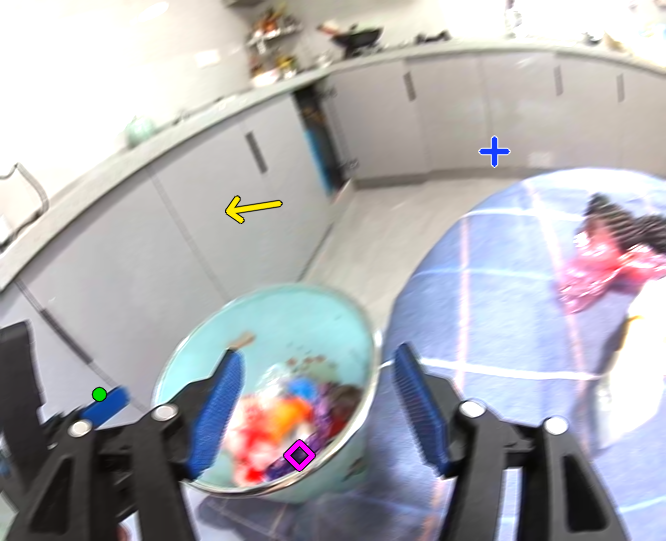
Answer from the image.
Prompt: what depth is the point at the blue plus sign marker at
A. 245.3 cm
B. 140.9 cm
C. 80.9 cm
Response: B.

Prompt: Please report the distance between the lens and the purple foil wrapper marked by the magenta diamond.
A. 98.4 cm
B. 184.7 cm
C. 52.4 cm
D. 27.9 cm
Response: D.

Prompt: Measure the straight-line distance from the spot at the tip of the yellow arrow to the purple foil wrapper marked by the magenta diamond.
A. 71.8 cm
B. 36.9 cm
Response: A.

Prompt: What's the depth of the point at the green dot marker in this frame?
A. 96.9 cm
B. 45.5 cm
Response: B.

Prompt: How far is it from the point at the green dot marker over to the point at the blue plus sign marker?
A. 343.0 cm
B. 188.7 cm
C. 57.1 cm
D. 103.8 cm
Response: B.

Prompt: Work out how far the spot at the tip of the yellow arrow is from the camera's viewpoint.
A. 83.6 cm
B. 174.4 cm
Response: A.

